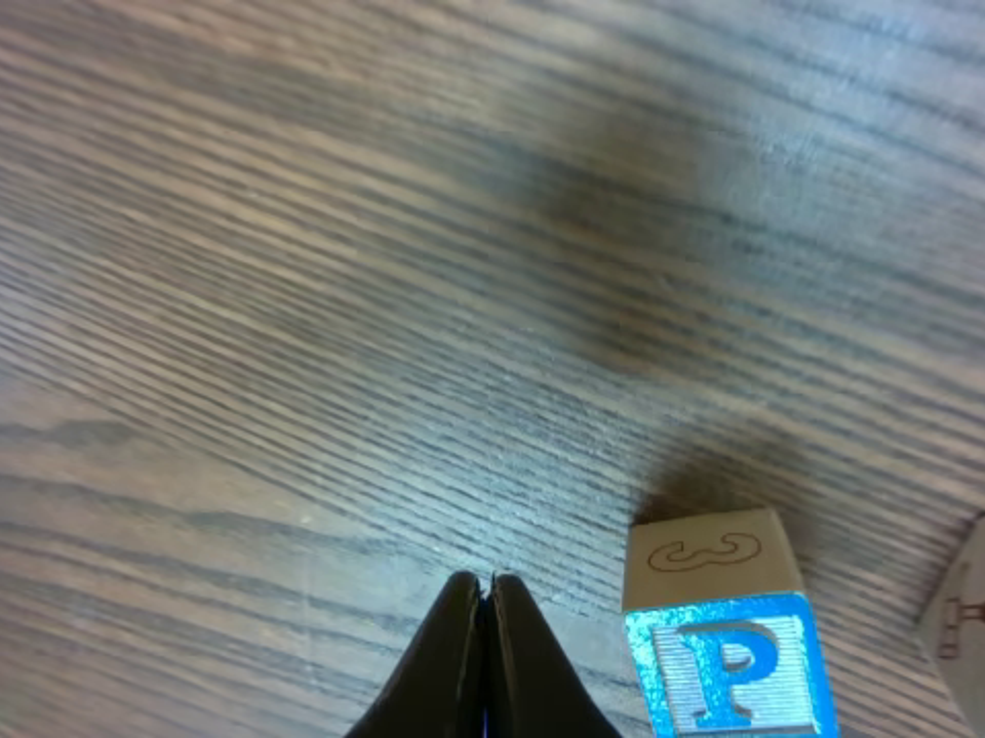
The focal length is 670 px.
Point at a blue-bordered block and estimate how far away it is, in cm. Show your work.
Location: (727, 652)
Endpoints: (641, 683), (822, 662)
Size in the image = √((822 − 641)² + (683 − 662)²) = 182 px
True size ≈ 2.8 cm
Depth = focal length × true size ÷ size in the image = 670 × 2.8 ÷ 182 = 10.3 cm
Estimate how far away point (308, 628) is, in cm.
16.8
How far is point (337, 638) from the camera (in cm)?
16.6
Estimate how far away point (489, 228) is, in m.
0.13
